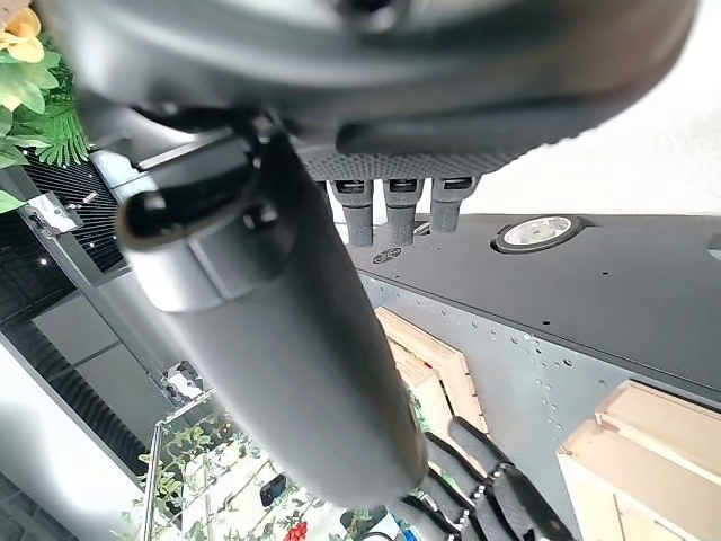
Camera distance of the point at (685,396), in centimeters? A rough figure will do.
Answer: 36 centimeters.
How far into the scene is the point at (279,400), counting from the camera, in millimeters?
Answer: 63 millimeters.
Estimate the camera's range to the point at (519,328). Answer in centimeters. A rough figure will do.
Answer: 56 centimeters.
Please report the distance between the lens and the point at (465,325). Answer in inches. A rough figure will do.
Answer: 27 inches.
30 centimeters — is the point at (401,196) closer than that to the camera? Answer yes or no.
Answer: Yes.
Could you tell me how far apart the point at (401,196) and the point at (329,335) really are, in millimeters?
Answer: 95 millimeters.
